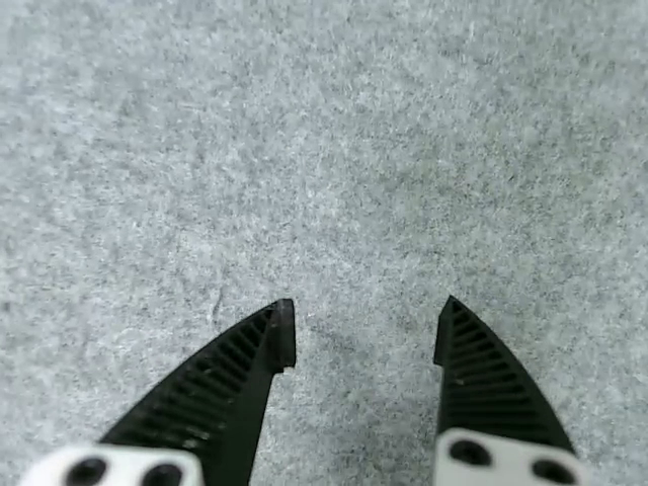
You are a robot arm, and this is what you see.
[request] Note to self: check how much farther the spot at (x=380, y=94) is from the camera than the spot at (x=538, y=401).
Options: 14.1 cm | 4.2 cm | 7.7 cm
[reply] 7.7 cm
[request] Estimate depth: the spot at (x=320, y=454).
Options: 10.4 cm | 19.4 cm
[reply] 19.4 cm
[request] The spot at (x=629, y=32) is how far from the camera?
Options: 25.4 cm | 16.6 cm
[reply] 16.6 cm
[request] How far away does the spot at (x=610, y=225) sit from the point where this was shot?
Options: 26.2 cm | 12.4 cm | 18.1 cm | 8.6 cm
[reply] 18.1 cm
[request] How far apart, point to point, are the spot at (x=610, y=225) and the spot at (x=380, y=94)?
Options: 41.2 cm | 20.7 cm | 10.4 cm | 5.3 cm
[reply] 10.4 cm
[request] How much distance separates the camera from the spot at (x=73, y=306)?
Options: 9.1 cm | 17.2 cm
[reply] 17.2 cm
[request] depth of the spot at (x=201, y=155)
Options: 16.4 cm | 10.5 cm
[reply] 16.4 cm
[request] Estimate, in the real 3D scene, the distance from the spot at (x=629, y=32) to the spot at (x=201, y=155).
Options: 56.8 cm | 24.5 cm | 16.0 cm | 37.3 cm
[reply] 16.0 cm
